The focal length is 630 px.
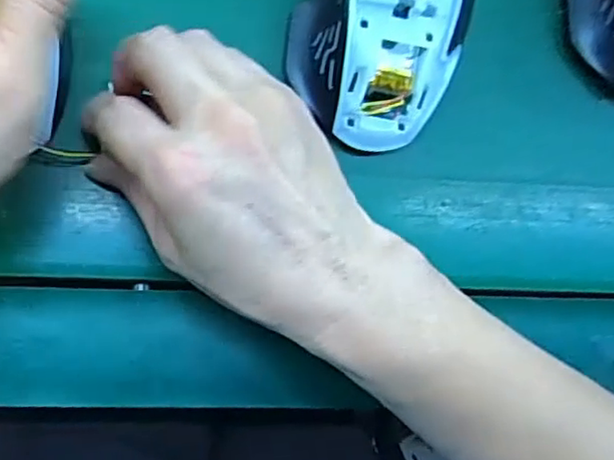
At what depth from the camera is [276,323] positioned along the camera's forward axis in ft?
0.737

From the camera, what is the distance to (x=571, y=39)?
1.121ft

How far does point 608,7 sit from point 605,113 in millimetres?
48

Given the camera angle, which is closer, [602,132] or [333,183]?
[333,183]

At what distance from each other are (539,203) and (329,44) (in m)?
0.127

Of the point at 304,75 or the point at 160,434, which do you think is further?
the point at 160,434

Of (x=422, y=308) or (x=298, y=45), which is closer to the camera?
(x=422, y=308)

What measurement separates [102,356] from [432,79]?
0.602ft

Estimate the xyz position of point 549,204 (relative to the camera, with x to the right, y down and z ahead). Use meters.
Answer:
(0.110, -0.010, 0.330)

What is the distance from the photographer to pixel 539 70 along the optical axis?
1.148 feet

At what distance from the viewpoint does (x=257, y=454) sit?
0.418 m

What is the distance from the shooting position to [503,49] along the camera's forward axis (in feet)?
1.154

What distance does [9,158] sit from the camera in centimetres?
18.3

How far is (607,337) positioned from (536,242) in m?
0.053

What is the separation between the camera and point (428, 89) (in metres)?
0.295

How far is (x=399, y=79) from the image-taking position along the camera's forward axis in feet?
0.943

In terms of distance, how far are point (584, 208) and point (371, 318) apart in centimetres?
16.1

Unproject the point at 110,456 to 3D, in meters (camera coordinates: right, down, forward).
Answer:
(-0.136, 0.158, 0.411)

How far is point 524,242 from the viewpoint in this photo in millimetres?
329

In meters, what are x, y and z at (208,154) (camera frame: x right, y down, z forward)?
(-0.032, -0.023, 0.198)

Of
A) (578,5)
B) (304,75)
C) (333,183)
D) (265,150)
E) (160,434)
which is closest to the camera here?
(265,150)

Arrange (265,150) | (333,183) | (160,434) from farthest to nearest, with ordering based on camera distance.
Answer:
(160,434) > (333,183) > (265,150)
